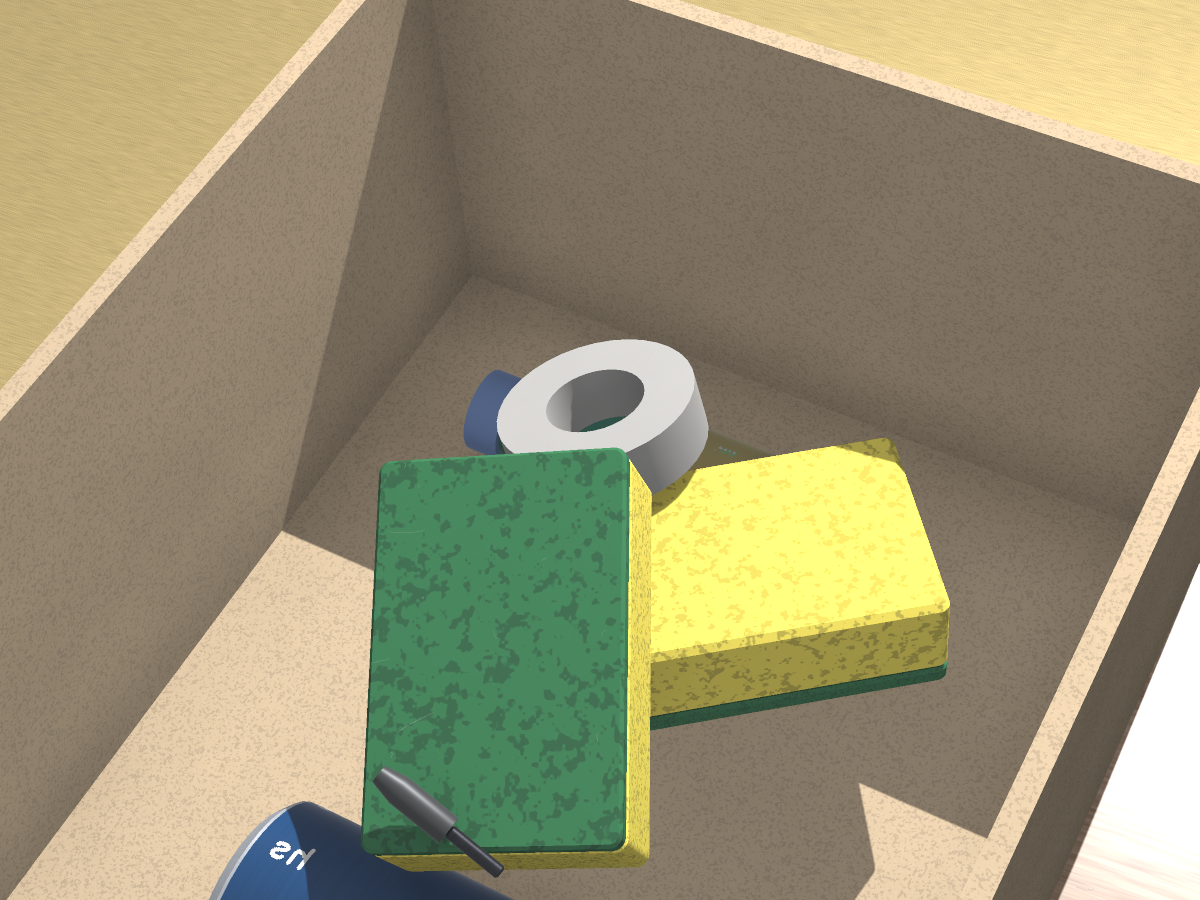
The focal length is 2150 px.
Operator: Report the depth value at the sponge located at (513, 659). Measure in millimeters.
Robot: ~592 millimetres.
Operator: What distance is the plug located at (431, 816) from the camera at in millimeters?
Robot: ~573 millimetres.
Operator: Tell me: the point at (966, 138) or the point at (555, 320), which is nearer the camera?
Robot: The point at (966, 138).
